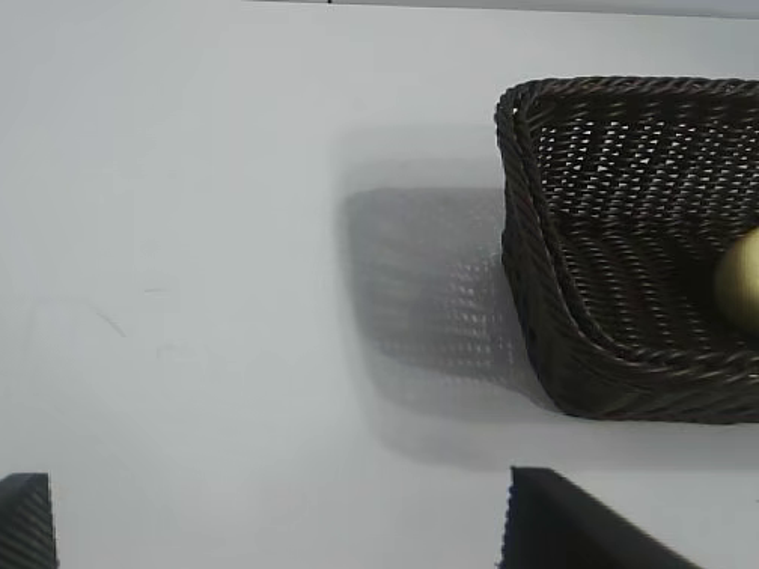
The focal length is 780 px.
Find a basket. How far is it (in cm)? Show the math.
Pixel: (633, 172)
Endpoints: (627, 79), (627, 419)
Apparent span = 419 - 79 = 340 px
Real span: about 18.9 cm
Depth = focal length * real span / apparent span = 780 * 18.9 / 340 = 43.4 cm
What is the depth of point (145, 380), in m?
0.41
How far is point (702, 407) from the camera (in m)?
0.39
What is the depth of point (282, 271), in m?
0.47
